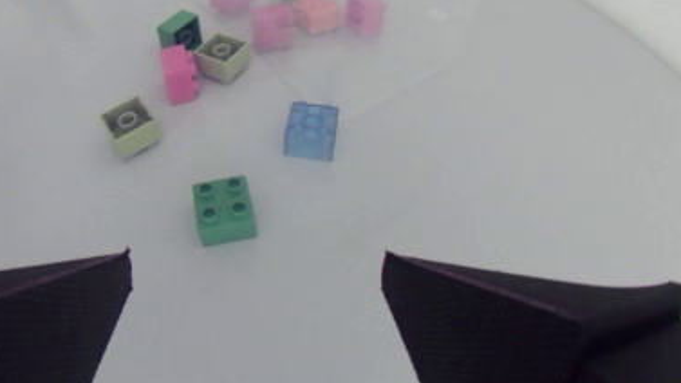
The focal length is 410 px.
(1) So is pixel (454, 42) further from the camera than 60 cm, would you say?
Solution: no
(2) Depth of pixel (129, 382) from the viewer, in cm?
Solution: approximately 17.2 cm
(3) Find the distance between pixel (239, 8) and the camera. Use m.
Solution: approximately 0.295 m
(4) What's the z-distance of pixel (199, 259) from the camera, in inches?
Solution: approximately 8.5 in
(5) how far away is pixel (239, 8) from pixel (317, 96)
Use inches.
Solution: approximately 4.0 in
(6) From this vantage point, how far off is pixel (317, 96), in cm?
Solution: approximately 28.2 cm
